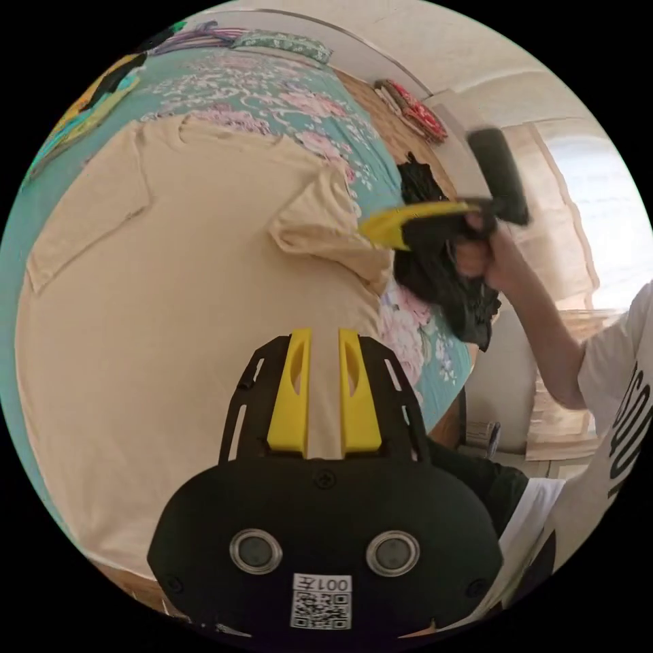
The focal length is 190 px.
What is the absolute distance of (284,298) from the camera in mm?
224

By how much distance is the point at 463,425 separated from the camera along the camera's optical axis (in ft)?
6.32

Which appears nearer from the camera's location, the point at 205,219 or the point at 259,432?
the point at 259,432

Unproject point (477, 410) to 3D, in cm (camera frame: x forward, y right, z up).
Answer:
(172.7, 173.7, -91.4)

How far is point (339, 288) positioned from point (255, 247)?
5.04 inches

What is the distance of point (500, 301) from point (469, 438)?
6.330 feet

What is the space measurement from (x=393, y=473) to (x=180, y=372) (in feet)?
0.65

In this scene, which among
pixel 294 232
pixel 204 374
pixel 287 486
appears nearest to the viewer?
pixel 287 486

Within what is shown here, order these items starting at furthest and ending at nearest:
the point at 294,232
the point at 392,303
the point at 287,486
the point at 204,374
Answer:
the point at 392,303
the point at 294,232
the point at 204,374
the point at 287,486

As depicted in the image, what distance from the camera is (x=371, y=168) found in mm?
404

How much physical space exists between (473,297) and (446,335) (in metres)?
0.16

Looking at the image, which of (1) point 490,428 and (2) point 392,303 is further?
(1) point 490,428

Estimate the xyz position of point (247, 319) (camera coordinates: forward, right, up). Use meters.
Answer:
(0.198, -0.088, 0.014)

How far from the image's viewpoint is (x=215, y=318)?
17.9 cm

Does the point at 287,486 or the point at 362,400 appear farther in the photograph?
the point at 362,400

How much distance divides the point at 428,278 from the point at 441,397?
0.929 ft

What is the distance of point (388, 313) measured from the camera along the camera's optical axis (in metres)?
0.34

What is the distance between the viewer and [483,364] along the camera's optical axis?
1568 millimetres

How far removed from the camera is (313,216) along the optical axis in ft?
0.86

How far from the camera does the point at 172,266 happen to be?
0.16 m

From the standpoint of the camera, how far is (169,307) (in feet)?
0.50

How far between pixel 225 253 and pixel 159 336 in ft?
0.38

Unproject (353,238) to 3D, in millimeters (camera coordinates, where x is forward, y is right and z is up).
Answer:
(286, 39, 150)
